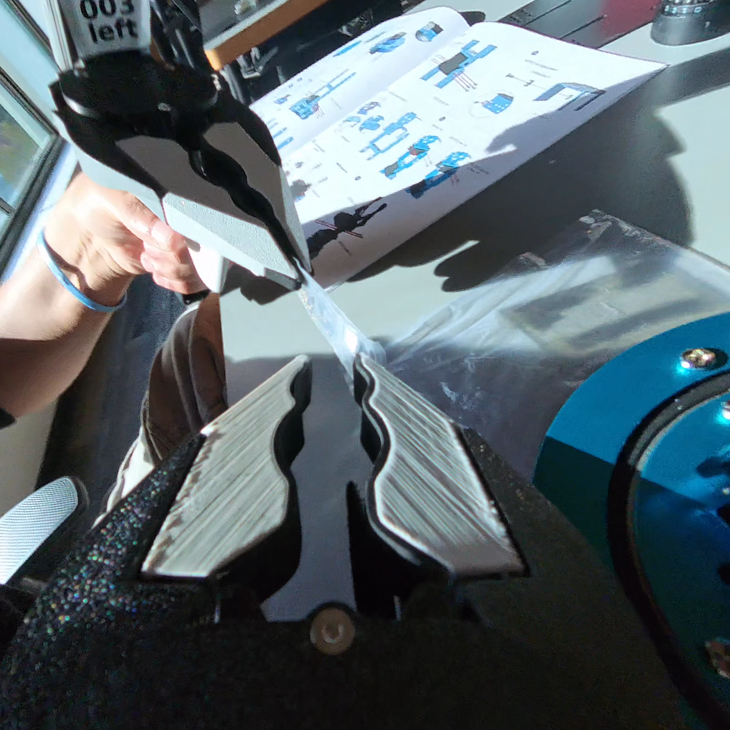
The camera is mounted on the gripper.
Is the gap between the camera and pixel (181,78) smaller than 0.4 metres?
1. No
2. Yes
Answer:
2. Yes
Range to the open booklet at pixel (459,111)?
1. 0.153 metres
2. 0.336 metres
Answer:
2. 0.336 metres
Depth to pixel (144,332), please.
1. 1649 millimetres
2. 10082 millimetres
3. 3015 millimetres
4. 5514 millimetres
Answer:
1. 1649 millimetres
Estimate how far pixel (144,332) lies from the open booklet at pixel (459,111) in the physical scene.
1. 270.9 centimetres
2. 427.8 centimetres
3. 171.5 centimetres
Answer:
3. 171.5 centimetres
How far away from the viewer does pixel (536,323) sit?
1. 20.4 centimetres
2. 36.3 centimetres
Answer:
1. 20.4 centimetres
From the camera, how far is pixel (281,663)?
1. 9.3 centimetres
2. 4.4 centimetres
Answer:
2. 4.4 centimetres
